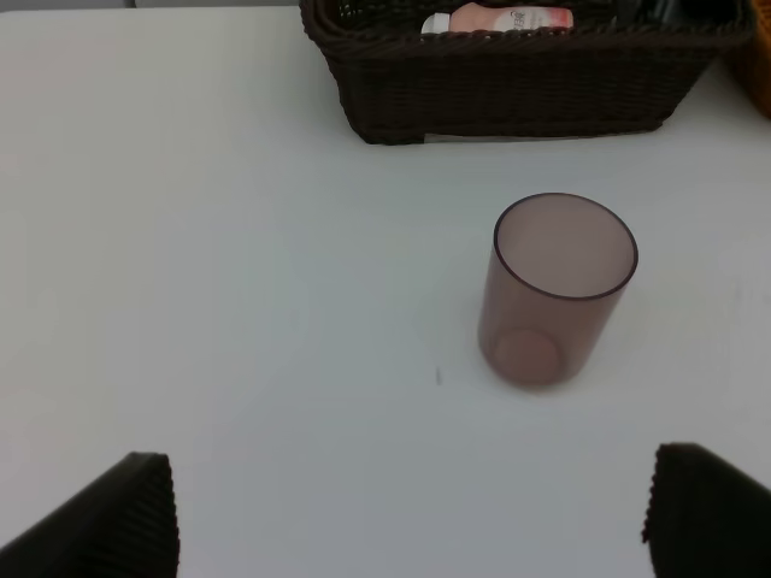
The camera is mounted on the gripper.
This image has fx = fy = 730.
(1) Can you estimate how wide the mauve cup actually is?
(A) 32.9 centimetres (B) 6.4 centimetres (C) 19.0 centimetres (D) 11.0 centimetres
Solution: B
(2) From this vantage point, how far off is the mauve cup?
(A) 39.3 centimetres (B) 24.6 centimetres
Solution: A
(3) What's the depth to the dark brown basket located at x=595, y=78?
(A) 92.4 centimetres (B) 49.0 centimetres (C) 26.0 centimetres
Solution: B
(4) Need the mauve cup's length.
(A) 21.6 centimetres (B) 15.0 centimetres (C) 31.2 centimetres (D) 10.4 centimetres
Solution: D
